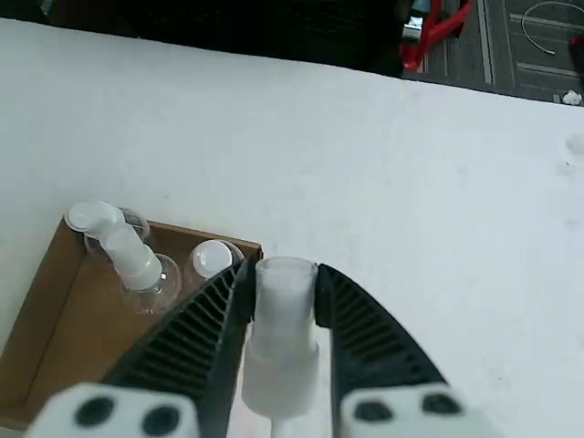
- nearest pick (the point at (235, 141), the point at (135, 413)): The point at (135, 413).
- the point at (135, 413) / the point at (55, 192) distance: 371 mm.
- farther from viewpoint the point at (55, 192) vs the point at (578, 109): The point at (578, 109).
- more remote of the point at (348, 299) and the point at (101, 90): The point at (101, 90).
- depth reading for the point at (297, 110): 434 mm.
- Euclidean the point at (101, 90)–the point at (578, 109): 511 mm.
